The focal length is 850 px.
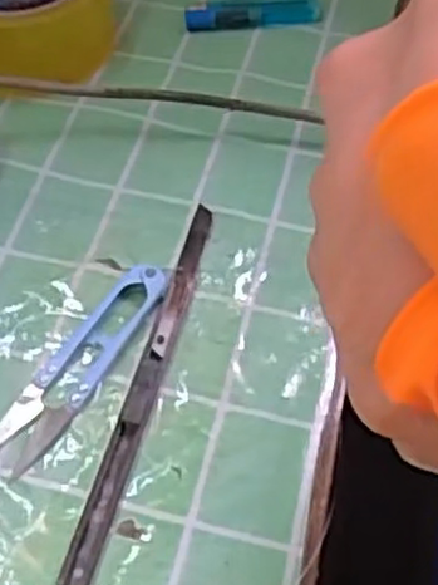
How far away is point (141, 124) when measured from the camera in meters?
0.435

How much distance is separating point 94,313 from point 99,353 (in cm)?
2.0

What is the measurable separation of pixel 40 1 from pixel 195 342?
199mm

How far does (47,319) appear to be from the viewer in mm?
373

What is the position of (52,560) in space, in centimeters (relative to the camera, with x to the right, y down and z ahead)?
(-5.9, 9.4, 31.8)

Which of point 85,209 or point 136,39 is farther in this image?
point 136,39

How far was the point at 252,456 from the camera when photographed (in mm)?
340

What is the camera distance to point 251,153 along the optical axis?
42.7 centimetres

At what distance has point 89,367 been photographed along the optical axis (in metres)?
0.357

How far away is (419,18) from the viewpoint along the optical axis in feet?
0.419

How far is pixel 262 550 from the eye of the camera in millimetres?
322

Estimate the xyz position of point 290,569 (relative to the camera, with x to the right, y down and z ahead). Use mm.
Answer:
(25, 97, 317)

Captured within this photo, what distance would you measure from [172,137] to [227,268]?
8.7cm

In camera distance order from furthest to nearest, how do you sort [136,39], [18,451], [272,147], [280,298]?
[136,39] → [272,147] → [280,298] → [18,451]

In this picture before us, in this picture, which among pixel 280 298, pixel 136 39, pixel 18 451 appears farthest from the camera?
pixel 136 39

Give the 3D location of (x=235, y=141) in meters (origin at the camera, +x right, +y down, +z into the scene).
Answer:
(0.008, -0.077, 0.430)

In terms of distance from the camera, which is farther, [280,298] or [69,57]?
[69,57]

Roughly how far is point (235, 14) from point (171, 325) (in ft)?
0.679

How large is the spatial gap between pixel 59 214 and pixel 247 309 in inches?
4.03

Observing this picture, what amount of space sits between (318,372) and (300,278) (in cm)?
4.7

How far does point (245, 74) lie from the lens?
0.452m

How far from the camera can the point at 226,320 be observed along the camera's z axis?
37.4cm

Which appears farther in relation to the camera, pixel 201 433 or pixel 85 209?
pixel 85 209
